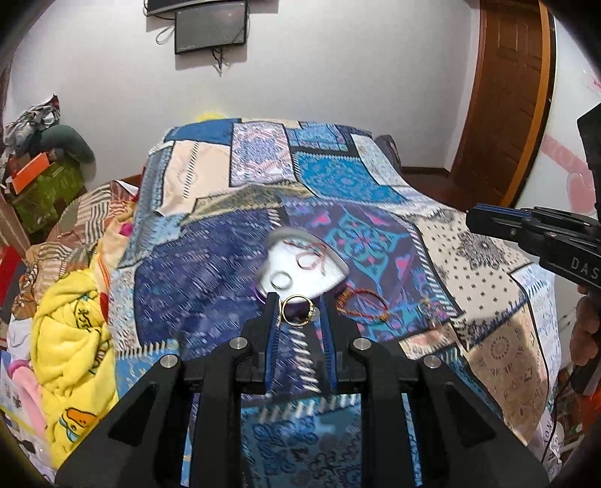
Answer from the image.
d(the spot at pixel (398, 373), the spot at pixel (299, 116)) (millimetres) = 1520
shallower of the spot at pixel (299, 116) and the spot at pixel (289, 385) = spot at pixel (289, 385)
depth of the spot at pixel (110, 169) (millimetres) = 1102
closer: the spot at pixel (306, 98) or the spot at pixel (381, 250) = spot at pixel (381, 250)
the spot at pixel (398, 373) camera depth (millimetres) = 64
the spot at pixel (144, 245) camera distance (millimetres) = 295
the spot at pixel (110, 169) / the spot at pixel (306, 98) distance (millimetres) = 1386
